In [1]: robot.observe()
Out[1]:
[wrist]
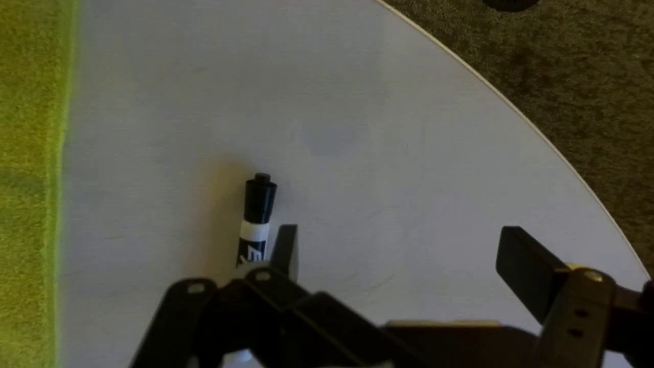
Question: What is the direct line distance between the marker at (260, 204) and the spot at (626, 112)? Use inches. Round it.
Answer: 45 inches.

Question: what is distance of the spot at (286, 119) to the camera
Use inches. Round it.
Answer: 9 inches.

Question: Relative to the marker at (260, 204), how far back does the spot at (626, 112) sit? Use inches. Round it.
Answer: 30 inches.

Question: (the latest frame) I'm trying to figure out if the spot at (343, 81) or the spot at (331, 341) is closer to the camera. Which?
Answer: The spot at (331, 341).

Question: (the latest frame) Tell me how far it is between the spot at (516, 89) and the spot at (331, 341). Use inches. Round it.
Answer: 41 inches.

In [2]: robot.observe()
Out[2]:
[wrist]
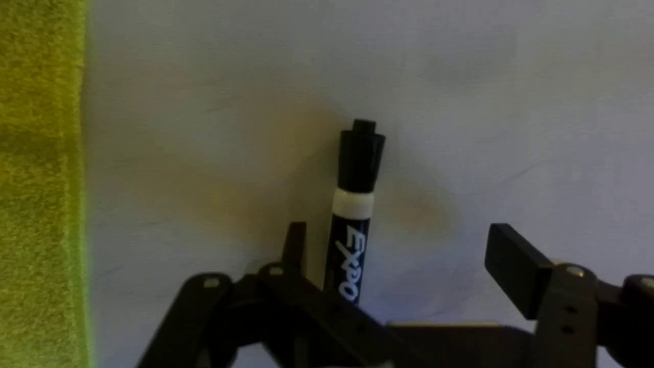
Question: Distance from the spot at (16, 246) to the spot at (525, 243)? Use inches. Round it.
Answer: 8 inches.

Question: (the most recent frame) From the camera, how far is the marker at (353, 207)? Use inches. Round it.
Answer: 6 inches.

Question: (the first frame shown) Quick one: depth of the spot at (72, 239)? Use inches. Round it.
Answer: 9 inches.

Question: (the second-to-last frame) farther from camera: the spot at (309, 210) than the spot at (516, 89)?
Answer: No.

